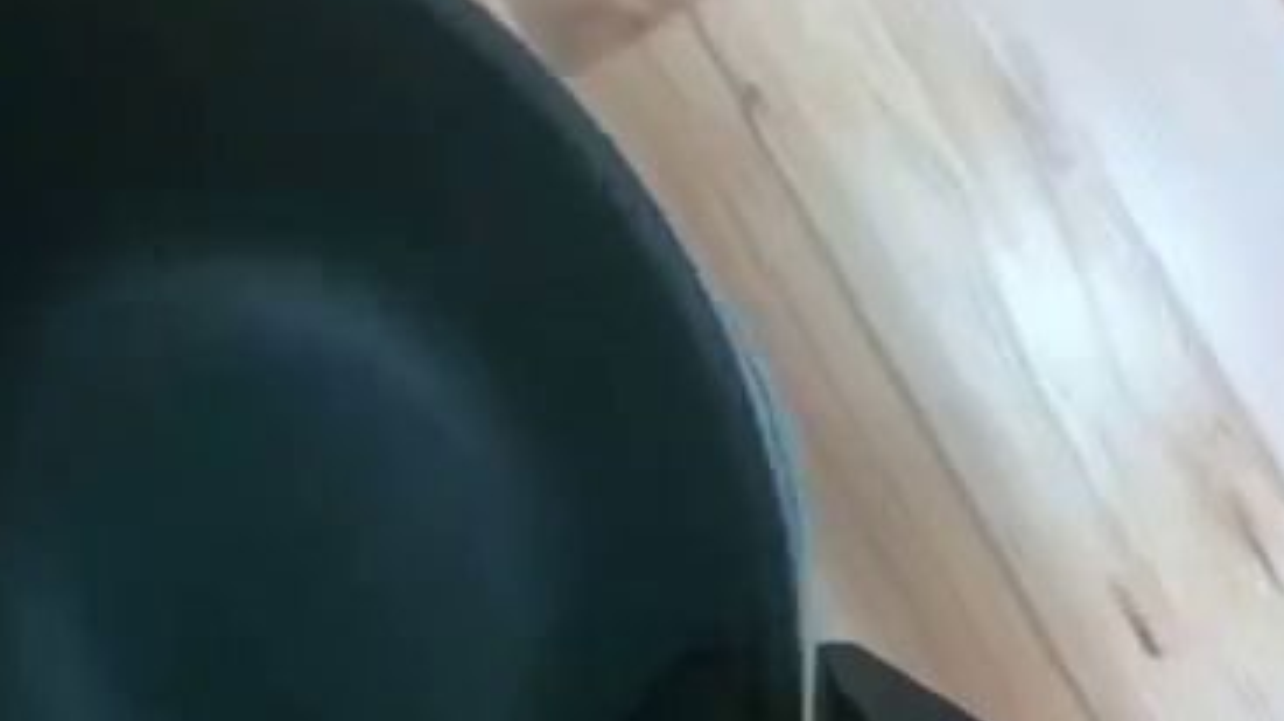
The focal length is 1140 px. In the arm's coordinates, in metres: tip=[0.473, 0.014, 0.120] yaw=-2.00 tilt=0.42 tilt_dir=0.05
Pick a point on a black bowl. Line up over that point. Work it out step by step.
Black bowl: at (162, 498)
Where the gripper would land: (838, 587)
Error right in the picture ≈ -0.082 m
Error up in the picture ≈ 0.018 m
Picture right, in the arm's axes = (cos(yaw), sin(yaw)) = (cos(-2.00), sin(-2.00)) = (-0.416, -0.909)
Picture up, in the arm's axes = (-sin(yaw), cos(yaw)) = (0.909, -0.416)
Move = error right × picture right + error up × picture up = -0.082 × (-0.416, -0.909) + 0.018 × (0.909, -0.416) = (0.050, 0.067) m
Target = tip + move = (0.473, 0.014) + (0.050, 0.067) = (0.523, 0.081) m
Distance to move = √(0.050² + 0.067²) = 0.084 m
Lined up before moving (within 0.02 m)? 0.084 ≥ 0.02, so no
